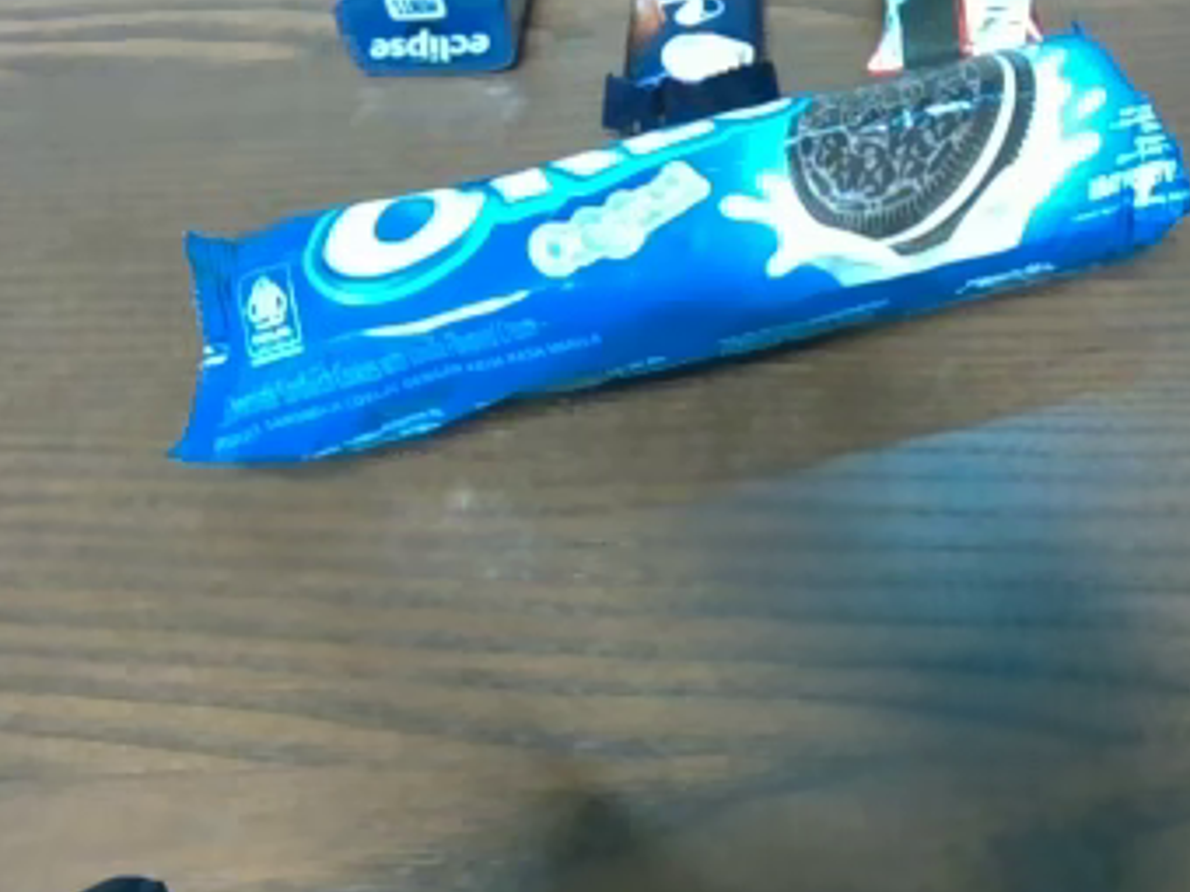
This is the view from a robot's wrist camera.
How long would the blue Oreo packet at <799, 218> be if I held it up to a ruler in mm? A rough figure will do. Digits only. 170
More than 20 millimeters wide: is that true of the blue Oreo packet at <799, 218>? Yes
